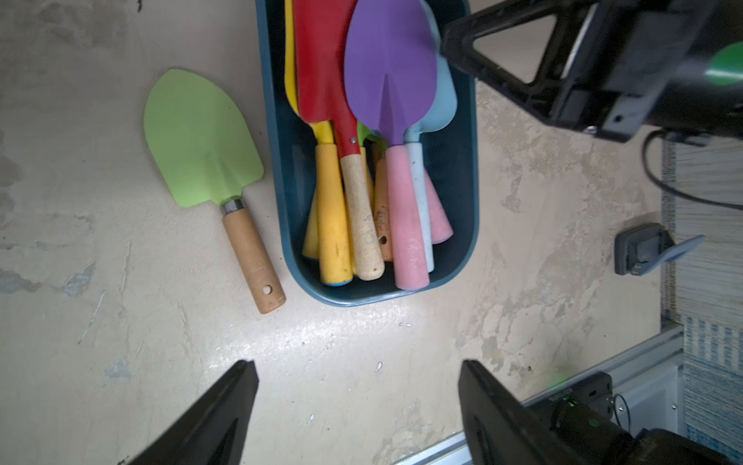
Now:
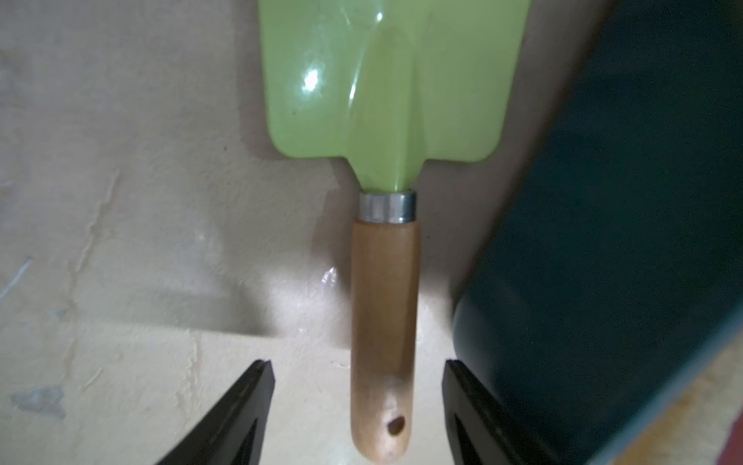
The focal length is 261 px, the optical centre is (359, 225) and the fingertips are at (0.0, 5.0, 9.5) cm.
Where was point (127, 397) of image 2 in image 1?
[158, 355]
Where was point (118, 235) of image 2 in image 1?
[135, 268]
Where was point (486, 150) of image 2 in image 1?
[261, 173]
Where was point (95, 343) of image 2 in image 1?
[137, 326]
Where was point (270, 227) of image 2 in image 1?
[194, 239]
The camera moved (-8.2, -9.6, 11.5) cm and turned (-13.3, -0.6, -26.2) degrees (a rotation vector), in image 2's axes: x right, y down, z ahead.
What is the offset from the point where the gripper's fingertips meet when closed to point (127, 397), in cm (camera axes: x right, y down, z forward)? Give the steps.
Same point in image 1: (158, 355)
Lens distortion: small
Without the rotation = (158, 355) rotated by (13.3, 0.6, 26.2) degrees = (149, 194)
Disparity in y = 194 - 397 = -203 px
Pixels from centre = 194 - 225 = -31 px
Depth = (focal length * move down - pixels from centre * move ahead) / disparity = (261 * (-9.6) - (-31) * 11.5) / (-203) = (-2505.6 - (-356.5)) / (-203) = -2149.1 / (-203) = 10.6 cm
Right of the camera ~ -9.4 cm
Down from the camera ~ 6.6 cm
From the fingertips = (right, down, depth) - fingertips = (-9.4, 6.6, 10.6) - (0.0, 5.0, 9.5) = (-9.4, 1.6, 1.1) cm
Between the fingers? no
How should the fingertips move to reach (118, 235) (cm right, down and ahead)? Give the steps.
Same point in image 1: (135, 268)
Lens distortion: small
Without the rotation = (135, 268) rotated by (13.3, 0.6, 26.2) degrees = (150, 104)
Disparity in y = 104 - 235 = -131 px
Pixels from centre = 104 - 225 = -121 px
Depth = (focal length * move down - pixels from centre * move ahead) / disparity = (261 * (-9.6) - (-121) * 11.5) / (-131) = (-2505.6 - (-1391.5)) / (-131) = -1114.1 / (-131) = 8.5 cm
Right of the camera = (x - centre x) * depth / focal length = (118 - 359) * 8.5 / 261 = -7.8 cm
Down from the camera = (y - centre y) * depth / focal length = (235 - 225) * 8.5 / 261 = 0.3 cm
From the fingertips = (right, down, depth) - fingertips = (-7.8, 0.3, 8.5) - (0.0, 5.0, 9.5) = (-7.8, -4.7, -1.0) cm
Between the fingers? no
